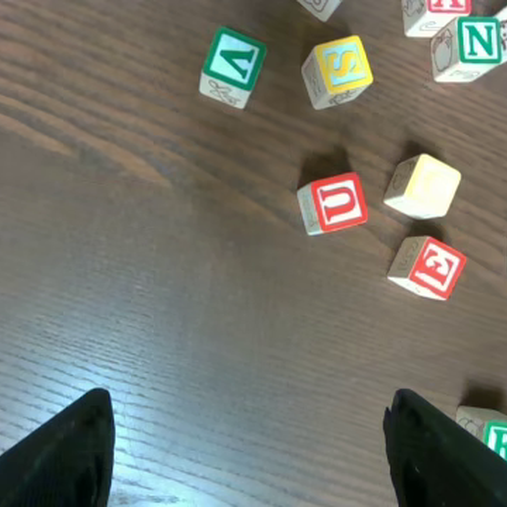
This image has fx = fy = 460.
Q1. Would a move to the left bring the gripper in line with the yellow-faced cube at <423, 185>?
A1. No.

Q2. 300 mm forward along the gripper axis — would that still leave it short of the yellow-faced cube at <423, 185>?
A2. No.

